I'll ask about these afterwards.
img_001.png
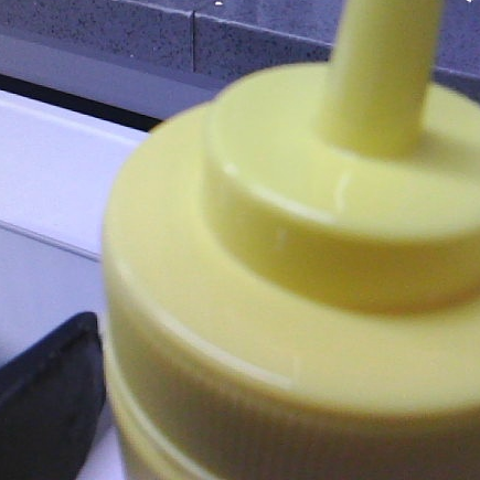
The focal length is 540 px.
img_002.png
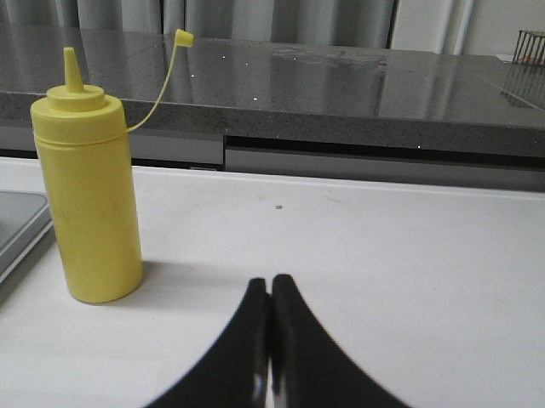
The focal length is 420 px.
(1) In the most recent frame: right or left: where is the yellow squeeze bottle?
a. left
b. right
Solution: a
